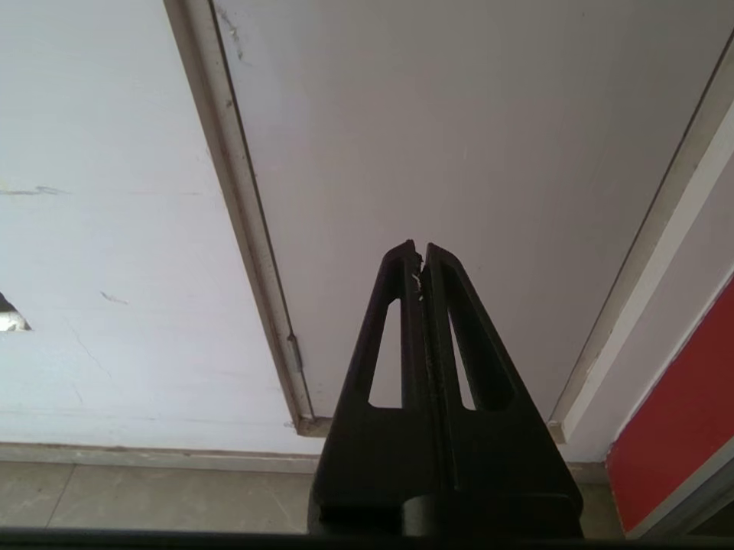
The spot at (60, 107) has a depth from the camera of 55 centimeters.
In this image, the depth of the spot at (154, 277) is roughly 73 centimeters.
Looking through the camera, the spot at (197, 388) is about 95 centimeters away.
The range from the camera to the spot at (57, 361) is 92 centimeters.
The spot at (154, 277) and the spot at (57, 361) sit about 35 centimeters from each other.
